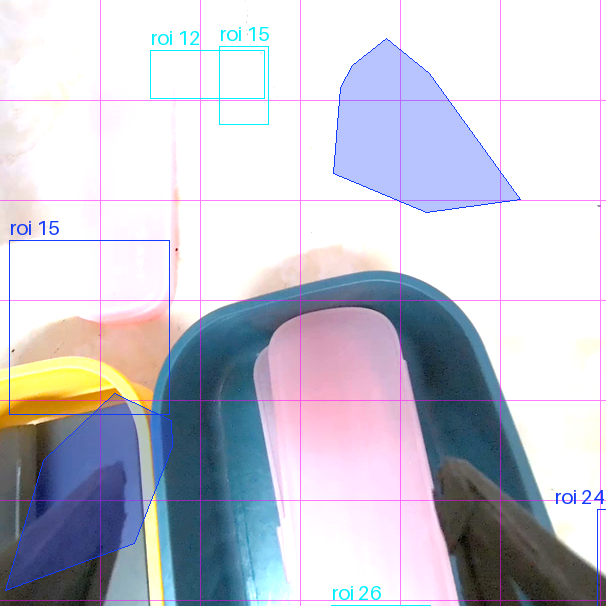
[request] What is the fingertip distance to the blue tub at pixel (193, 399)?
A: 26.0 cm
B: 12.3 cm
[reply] B
